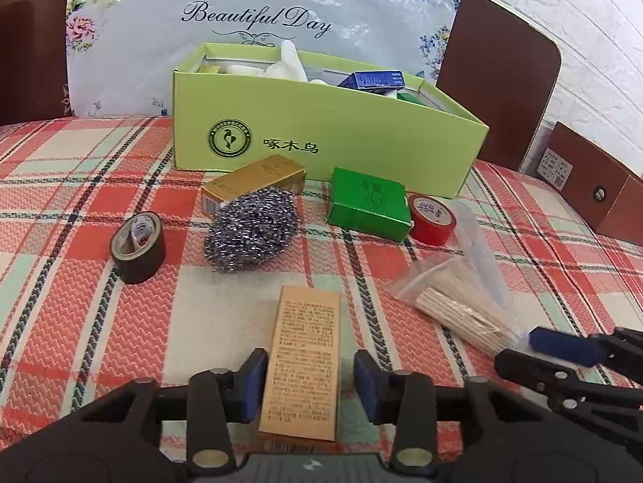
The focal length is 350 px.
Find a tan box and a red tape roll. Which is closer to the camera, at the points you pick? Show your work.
Tan box: pixel (302, 359), depth ≈ 13.6 cm
Red tape roll: pixel (432, 213), depth ≈ 26.9 cm
Compare the depths: 13.6 < 26.9
Answer: tan box
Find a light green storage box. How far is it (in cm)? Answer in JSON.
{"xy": [316, 131], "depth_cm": 26.0}
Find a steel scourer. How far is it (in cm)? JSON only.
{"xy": [249, 231], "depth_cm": 17.8}
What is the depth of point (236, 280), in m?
0.198
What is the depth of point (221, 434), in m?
0.070
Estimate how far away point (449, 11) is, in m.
0.313
